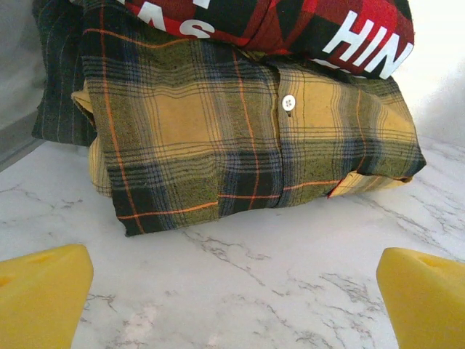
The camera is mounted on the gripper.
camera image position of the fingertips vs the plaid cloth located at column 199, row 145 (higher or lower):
Lower.
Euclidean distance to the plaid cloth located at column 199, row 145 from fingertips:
11.8cm.
